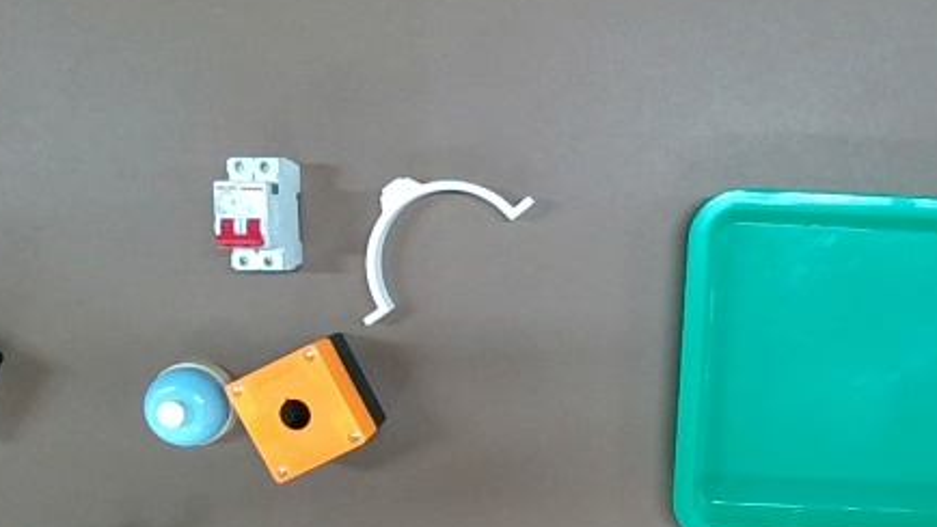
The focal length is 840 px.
Which of the green tray at x=907, y=368 or the white-grey block circuit breaker at x=260, y=195 would a compact lightbox less easily hold for photographing?

the green tray

Placing ten identical items end to end, which would make the shorter row: ten of the green tray at x=907, y=368 or the white-grey block circuit breaker at x=260, y=195?

the white-grey block circuit breaker

